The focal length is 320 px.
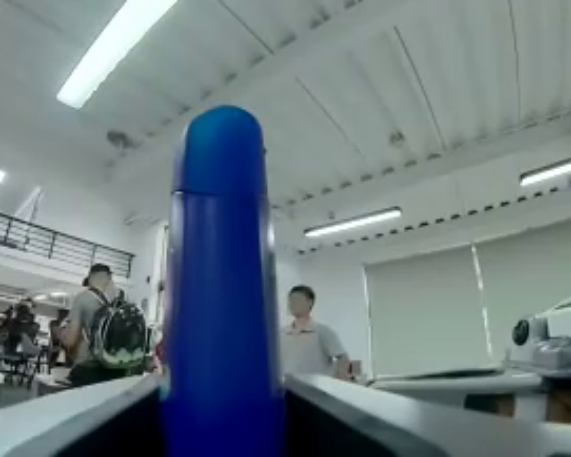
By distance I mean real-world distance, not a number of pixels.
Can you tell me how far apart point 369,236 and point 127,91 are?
4.23m

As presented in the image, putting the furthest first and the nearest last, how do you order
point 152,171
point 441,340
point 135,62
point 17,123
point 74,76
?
1. point 441,340
2. point 152,171
3. point 17,123
4. point 135,62
5. point 74,76

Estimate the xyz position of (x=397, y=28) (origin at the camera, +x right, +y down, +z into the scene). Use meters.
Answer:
(0.719, -1.200, 1.761)

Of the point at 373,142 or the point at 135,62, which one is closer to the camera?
the point at 135,62

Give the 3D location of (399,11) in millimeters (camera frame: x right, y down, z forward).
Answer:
(627, -1104, 1465)

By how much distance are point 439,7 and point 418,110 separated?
36.40 inches

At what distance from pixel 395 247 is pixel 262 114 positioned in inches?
137.30

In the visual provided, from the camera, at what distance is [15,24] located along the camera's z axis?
1.32 metres

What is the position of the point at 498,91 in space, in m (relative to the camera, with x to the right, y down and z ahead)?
(1.699, -1.042, 2.251)

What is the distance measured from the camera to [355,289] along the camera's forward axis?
529.9 centimetres

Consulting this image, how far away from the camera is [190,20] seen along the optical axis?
1.59 metres

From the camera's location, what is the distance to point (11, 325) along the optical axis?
11.148 feet

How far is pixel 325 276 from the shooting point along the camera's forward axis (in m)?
5.61

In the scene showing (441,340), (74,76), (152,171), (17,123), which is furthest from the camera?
(441,340)

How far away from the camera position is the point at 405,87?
2227 mm

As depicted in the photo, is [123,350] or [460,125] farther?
[460,125]

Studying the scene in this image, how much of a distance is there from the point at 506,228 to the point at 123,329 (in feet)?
15.99

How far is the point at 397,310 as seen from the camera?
16.360ft

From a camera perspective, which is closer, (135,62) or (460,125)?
(135,62)

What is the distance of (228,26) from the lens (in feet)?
5.47

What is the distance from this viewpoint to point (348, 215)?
4332 mm

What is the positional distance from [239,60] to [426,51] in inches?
48.61

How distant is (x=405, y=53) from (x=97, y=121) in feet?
7.87
